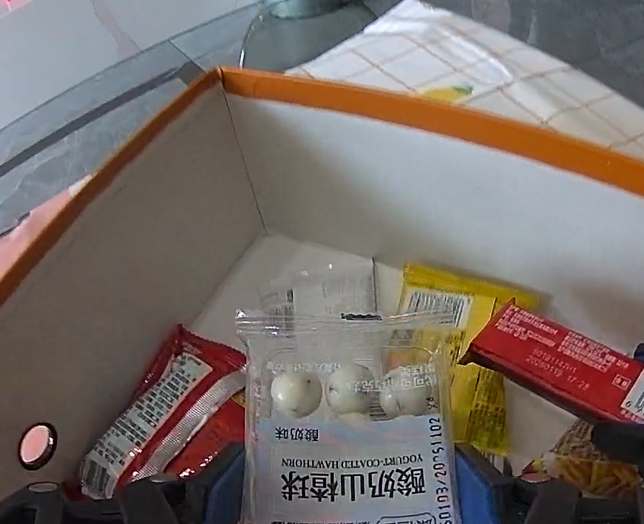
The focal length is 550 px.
[request] Looking at this photo, what's the depth of point <315, 477>?
Options: 54.0 centimeters | 26.5 centimeters | 110.1 centimeters | 13.0 centimeters
[reply] 13.0 centimeters
[request] Looking at this photo, what's the depth of point <327, 38>?
Options: 92.3 centimeters | 134.2 centimeters
[reply] 134.2 centimeters
[request] How far into the scene is point <600, 267>, counting from the camera?
Options: 22.7 centimeters | 39.7 centimeters
[reply] 22.7 centimeters
[request] What's the distance to point <80, 299> from the camera position?
Options: 4.5 centimeters | 9.8 centimeters | 21.1 centimeters
[reply] 21.1 centimeters
[request] Seen from the camera, which is farther off, point <472, 203> or point <34, 448>?
Options: point <34, 448> | point <472, 203>
[reply] point <472, 203>
